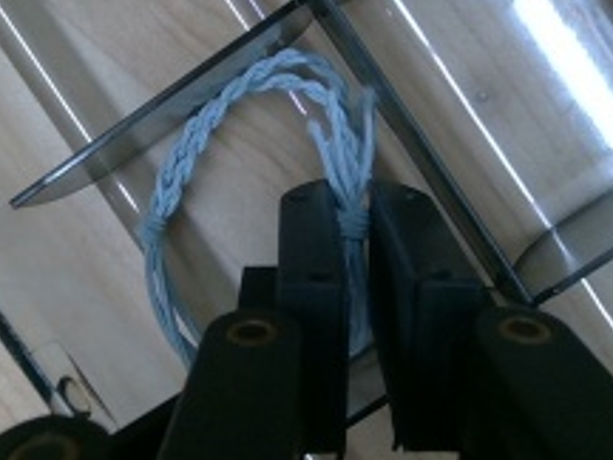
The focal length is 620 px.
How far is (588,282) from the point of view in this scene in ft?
0.398

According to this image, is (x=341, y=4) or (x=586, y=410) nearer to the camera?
(x=586, y=410)

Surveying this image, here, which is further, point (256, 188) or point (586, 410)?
point (256, 188)

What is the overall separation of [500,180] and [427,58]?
2.7cm

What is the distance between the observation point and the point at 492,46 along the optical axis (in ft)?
0.377

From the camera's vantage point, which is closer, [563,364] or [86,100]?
[563,364]

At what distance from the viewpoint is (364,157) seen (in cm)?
9.7

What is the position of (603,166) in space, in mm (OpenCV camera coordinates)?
(57, -12, 118)

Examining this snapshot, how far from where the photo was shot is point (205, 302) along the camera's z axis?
12.5 cm

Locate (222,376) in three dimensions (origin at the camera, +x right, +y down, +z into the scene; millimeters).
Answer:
(-9, 15, 65)

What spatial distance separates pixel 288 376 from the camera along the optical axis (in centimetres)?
6.4

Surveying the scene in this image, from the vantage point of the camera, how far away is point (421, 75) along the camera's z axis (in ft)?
0.380

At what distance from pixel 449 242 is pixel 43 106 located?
0.083 metres

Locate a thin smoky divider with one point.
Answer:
(166, 132)

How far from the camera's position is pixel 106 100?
0.118m

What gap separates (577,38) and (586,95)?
0.035 feet

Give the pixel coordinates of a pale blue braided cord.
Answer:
(185, 168)

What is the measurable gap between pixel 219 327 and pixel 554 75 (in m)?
0.082

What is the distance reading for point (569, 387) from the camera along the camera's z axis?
0.062m
